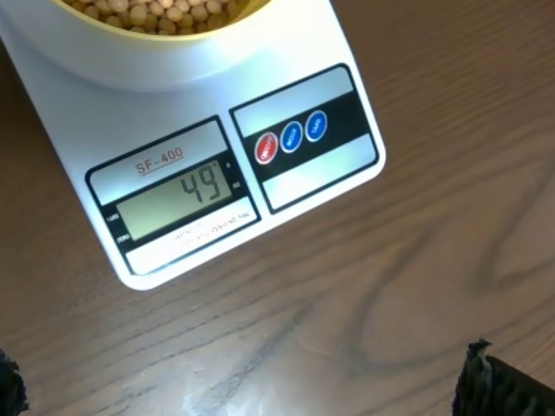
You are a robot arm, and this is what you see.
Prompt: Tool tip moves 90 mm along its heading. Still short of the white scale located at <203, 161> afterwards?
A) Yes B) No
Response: A) Yes

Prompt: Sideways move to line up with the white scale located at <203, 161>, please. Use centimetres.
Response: Left: 1.8 cm

